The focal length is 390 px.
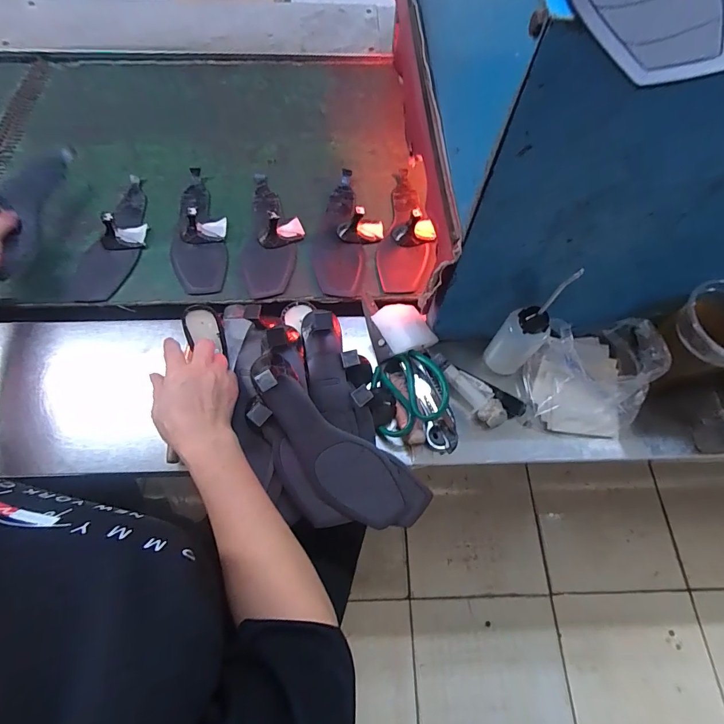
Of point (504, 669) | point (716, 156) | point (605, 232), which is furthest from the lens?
point (504, 669)

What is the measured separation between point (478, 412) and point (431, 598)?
2.868 feet

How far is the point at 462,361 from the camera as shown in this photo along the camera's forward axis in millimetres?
515

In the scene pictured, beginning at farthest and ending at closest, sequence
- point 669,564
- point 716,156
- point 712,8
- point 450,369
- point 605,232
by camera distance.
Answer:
point 669,564
point 450,369
point 605,232
point 716,156
point 712,8

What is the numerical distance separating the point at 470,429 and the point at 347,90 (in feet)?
2.17

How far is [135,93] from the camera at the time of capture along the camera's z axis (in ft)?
2.47

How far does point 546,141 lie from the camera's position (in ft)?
0.82

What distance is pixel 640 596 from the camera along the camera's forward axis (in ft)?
3.58

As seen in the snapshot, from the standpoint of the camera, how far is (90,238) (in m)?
0.58

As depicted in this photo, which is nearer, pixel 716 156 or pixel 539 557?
pixel 716 156

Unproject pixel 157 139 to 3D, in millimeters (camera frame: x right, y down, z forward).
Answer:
(-361, -393, 681)

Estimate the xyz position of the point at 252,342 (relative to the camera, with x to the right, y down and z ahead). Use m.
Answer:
(-0.139, -0.025, 0.490)

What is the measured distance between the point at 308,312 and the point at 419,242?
0.23 meters

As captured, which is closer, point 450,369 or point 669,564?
point 450,369

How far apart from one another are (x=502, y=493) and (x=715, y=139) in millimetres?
1100

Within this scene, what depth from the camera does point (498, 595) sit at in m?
1.09

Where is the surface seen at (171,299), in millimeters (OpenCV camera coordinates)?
(-272, -89, 551)

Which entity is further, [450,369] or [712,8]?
[450,369]

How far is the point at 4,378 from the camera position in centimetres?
48.8

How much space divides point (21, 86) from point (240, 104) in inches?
16.32

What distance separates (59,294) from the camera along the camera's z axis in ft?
1.80

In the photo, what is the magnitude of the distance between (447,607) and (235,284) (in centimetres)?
102.9

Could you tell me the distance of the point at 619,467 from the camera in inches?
47.01
